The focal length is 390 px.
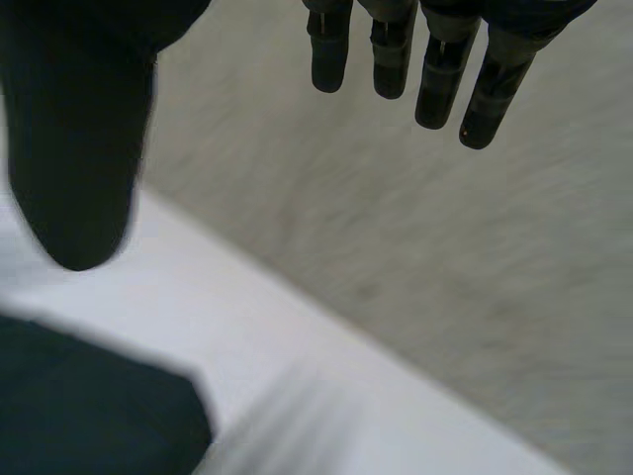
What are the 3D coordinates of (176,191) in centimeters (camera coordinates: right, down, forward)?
(-26.9, -8.4, 76.7)

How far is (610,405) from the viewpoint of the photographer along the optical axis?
542mm

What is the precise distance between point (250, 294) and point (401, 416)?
0.274 meters

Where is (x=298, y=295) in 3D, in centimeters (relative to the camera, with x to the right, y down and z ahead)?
(-2.6, 10.6, 68.1)

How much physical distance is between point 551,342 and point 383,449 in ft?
1.006

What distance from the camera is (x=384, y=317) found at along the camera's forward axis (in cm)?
64.4

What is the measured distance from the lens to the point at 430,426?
51.7cm

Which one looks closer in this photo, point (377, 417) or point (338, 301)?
point (377, 417)

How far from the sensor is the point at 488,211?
56.7 centimetres

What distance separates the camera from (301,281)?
2.269 feet

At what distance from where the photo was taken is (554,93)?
513 mm

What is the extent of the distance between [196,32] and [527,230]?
2.129 ft

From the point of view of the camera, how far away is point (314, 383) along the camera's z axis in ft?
1.581

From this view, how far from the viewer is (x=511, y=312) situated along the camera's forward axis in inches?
22.57

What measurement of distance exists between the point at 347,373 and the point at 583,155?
1.412 feet

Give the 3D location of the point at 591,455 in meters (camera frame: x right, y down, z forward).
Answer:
(0.402, 0.319, 0.557)

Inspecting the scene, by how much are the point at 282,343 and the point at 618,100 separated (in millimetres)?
533

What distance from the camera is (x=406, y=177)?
0.604m

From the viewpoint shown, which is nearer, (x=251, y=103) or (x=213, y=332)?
(x=213, y=332)

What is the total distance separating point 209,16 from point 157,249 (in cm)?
42.4
